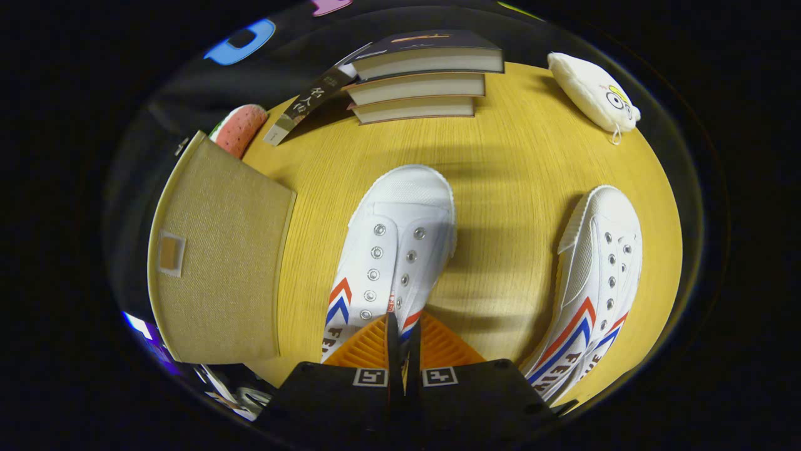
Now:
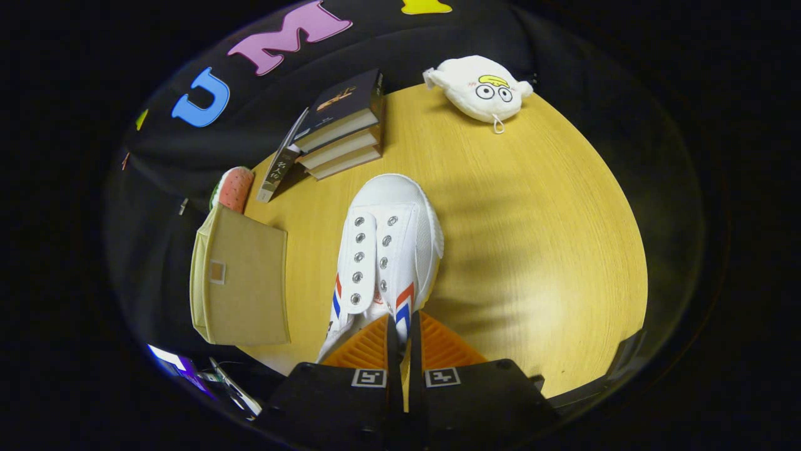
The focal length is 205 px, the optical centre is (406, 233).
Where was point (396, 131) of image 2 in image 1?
[495, 95]
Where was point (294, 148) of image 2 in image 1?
[349, 70]
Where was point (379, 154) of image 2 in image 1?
[471, 111]
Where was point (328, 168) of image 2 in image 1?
[388, 110]
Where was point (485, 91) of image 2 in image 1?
[616, 100]
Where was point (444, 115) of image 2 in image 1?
[552, 101]
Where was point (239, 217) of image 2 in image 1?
[228, 161]
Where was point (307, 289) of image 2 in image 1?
[317, 292]
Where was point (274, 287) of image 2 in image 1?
[263, 277]
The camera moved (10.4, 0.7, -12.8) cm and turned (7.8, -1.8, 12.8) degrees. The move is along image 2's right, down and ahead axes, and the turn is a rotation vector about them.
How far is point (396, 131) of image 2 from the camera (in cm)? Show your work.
In image 1: (495, 95)
Lens distortion: too large to triangulate
Depth by eye ~ 38.5 cm
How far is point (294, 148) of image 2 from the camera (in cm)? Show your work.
In image 1: (349, 70)
Lens distortion: too large to triangulate
Depth by eye ~ 32.1 cm
